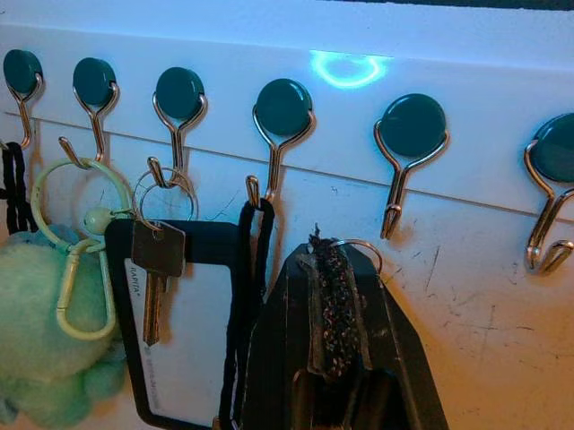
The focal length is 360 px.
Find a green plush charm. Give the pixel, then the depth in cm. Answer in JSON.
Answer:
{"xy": [40, 313], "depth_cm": 13.9}

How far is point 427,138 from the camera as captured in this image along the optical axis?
0.345 ft

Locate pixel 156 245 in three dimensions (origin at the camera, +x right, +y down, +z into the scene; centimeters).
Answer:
(-5.1, 1.4, 13.9)

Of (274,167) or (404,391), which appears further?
(274,167)

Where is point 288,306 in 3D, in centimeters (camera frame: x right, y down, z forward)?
(0.0, 2.1, 7.9)

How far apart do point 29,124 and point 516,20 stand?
193 millimetres

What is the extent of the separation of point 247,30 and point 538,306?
129 millimetres

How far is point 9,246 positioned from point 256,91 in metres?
0.124

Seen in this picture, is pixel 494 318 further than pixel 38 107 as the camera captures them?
No

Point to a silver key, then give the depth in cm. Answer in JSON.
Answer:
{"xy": [157, 269], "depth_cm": 13.9}

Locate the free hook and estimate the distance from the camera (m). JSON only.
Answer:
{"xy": [400, 169], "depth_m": 0.110}

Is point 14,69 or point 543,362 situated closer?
point 543,362

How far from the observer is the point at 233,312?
0.135 meters

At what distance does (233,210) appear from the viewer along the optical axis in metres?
0.138

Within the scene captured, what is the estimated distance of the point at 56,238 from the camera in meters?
0.153

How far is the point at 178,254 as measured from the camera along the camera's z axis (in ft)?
0.447

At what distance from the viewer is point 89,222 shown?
0.483 feet

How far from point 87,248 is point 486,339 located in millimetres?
157

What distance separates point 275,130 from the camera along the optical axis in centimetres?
12.0

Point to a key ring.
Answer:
[359, 245]

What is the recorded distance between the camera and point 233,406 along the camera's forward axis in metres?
0.147
